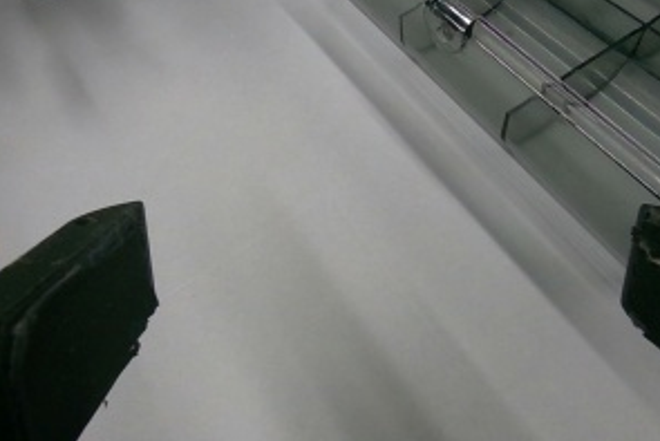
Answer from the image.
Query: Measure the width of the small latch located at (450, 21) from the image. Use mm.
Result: Best guess: 13 mm.
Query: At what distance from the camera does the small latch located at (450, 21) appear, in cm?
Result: I'd estimate 15.2 cm.
